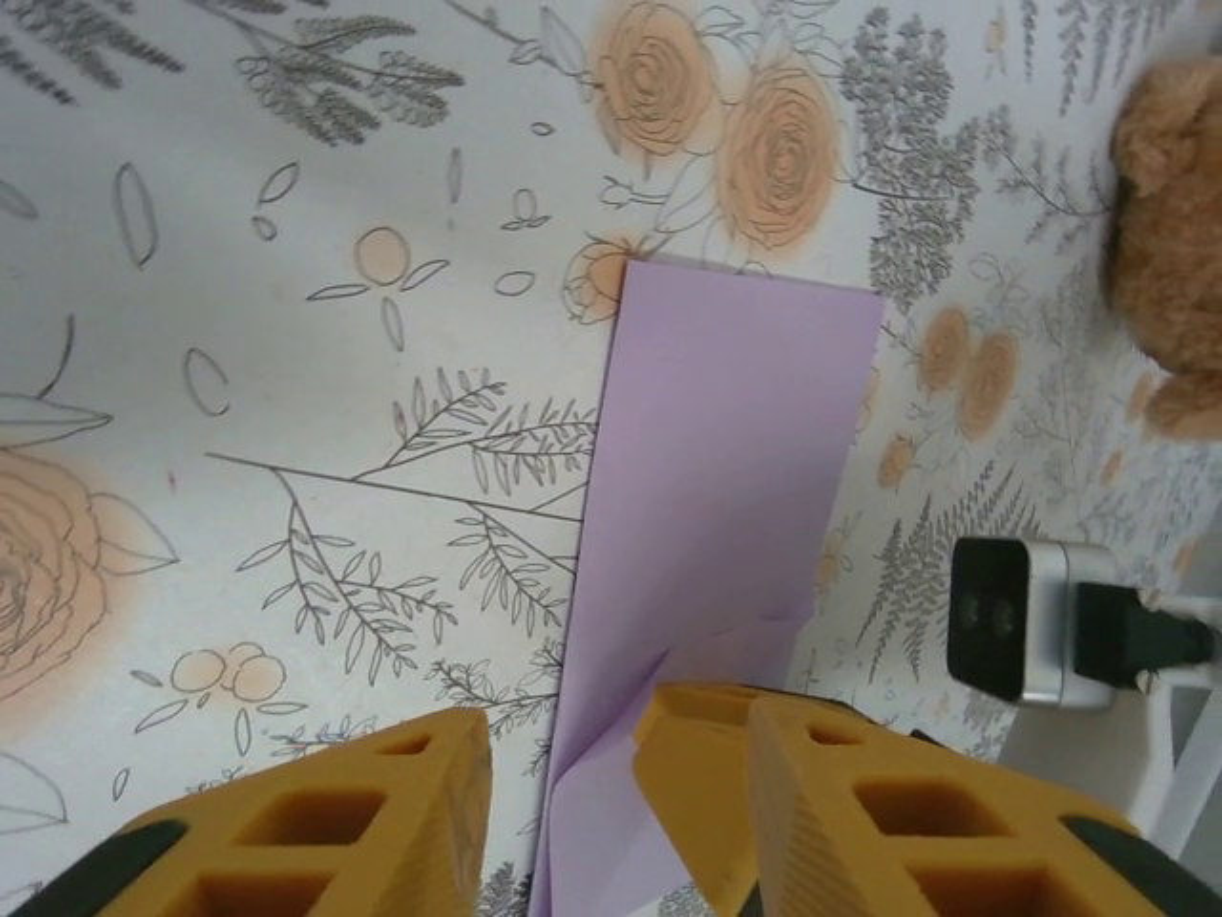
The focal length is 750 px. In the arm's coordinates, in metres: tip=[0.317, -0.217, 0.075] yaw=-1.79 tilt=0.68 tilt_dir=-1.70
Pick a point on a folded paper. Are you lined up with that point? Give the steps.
Folded paper: pixel (736, 440)
Where the gripper would land if lowered vertically: (397, 545)
Offset right in the picture ≈ 0.093 m
Offset up in the picture ≈ -0.002 m
Picture right, in the arm's axes = (cos(yaw), sin(yaw)) = (cos(-1.79), sin(-1.79)) = (-0.217, -0.976)
Picture up, in the arm's axes = (-sin(yaw), cos(yaw)) = (0.976, -0.217)
Move = offset right * picture right + offset up * picture up = 0.093 * (-0.217, -0.976) + (-0.002) * (0.976, -0.217) = (-0.022, -0.090) m
Target = tip + move = (0.317, -0.217) + (-0.022, -0.090) = (0.295, -0.307) m
Length of the move = sqrt((-0.022)^2 + (-0.090)^2) = 0.093 m
Lined up (within 0.02 m)? 0.093 >= 0.02, so no
